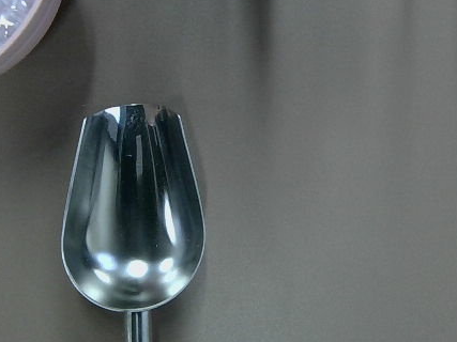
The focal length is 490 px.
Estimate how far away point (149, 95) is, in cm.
38.3
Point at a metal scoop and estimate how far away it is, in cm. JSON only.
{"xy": [134, 227], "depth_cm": 35.4}
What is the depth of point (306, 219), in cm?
38.3
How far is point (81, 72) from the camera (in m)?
0.38
